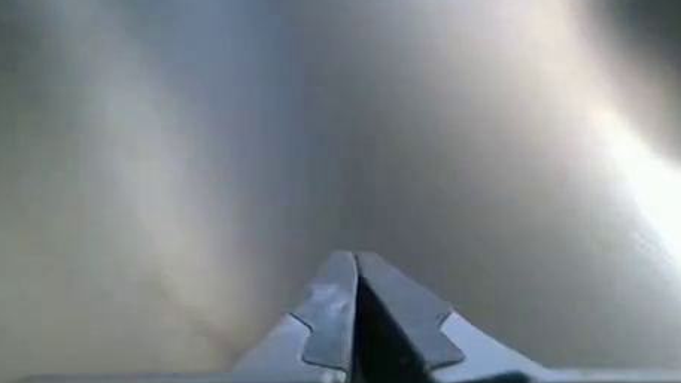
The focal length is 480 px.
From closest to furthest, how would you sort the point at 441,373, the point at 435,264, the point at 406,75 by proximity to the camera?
the point at 441,373, the point at 435,264, the point at 406,75

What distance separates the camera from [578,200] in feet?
0.44

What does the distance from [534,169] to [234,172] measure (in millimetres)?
81

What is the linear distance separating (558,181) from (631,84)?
0.05 m

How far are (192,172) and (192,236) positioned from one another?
0.02 m

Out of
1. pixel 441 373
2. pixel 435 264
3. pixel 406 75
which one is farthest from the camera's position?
pixel 406 75

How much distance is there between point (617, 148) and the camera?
143 mm

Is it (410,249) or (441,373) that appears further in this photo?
(410,249)

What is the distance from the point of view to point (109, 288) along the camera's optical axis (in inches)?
4.21

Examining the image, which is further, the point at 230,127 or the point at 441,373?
the point at 230,127

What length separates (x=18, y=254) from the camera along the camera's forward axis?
107 millimetres

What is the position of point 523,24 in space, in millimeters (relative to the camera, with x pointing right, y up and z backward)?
(58, 53, -158)

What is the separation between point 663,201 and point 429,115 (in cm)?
6.9

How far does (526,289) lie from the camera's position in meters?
0.12

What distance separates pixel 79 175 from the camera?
116 millimetres

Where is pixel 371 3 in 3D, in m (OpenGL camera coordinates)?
(0.010, 0.059, -0.152)

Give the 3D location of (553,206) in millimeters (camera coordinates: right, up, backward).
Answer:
(57, -4, -133)

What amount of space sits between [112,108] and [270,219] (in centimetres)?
5.2

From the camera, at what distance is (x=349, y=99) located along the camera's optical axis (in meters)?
0.14

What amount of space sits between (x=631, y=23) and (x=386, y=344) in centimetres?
14.8

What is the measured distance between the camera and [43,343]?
0.329 ft

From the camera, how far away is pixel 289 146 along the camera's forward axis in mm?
128

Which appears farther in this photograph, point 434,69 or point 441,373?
point 434,69
